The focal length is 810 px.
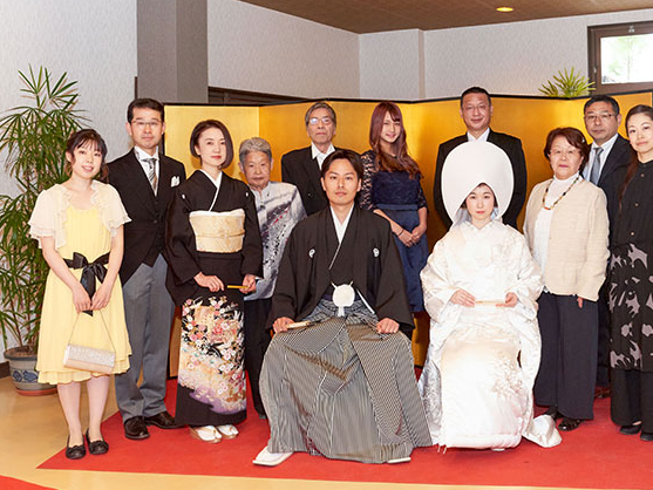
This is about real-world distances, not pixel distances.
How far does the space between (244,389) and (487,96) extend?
213cm

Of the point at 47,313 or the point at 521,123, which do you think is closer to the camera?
the point at 47,313

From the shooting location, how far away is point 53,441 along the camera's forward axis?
4063 millimetres

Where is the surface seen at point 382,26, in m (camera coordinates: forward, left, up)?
(8.76, -0.61, 2.39)

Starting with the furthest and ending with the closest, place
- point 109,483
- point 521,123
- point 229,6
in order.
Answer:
point 229,6 → point 521,123 → point 109,483

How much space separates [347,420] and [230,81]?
4.49 meters

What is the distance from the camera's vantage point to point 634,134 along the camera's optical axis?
3748 mm

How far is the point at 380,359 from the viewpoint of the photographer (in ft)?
11.8

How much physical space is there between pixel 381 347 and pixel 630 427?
1.34 meters

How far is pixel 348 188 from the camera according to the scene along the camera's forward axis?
3.82m

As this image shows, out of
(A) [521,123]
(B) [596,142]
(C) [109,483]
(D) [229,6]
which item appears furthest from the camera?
(D) [229,6]

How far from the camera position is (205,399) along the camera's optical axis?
3961mm

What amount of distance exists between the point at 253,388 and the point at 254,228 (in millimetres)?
894

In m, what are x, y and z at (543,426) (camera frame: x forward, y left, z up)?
(3.80, -1.03, -0.86)

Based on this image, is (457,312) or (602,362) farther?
(602,362)

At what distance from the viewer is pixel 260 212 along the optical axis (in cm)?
429

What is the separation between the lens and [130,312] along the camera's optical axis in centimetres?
410

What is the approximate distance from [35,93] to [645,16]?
19.3ft

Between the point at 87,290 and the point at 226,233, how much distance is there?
27.4 inches

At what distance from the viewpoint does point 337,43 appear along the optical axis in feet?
29.1

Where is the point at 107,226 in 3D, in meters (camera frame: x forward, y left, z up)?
(3.77, 1.00, 0.08)

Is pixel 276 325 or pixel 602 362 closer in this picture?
pixel 276 325

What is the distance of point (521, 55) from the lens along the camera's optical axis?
28.0 ft
